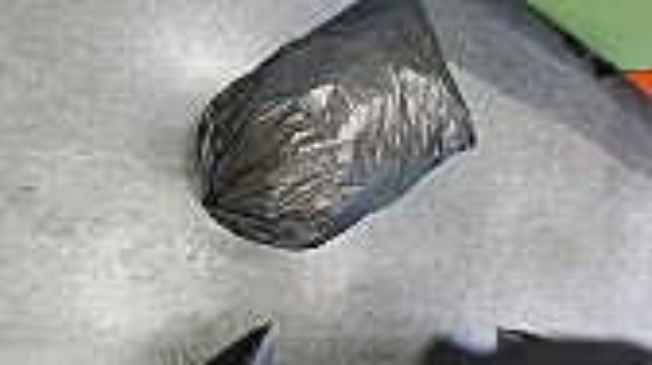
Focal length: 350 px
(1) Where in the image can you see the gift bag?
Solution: I can't tell, because I don't see any gift bag.
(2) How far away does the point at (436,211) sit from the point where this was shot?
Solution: 28.9 inches
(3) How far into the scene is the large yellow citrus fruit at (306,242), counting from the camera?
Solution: This image doesn't seem to have a large yellow citrus fruit in it.
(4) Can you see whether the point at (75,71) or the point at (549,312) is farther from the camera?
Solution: the point at (549,312)
